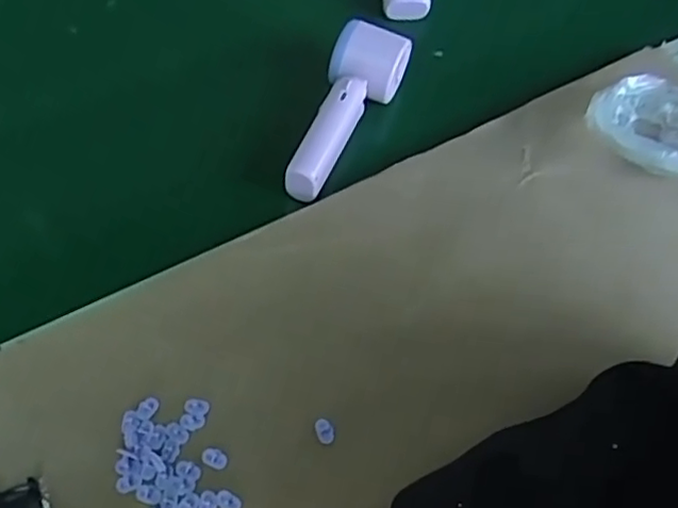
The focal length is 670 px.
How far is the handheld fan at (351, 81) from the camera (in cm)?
55.0
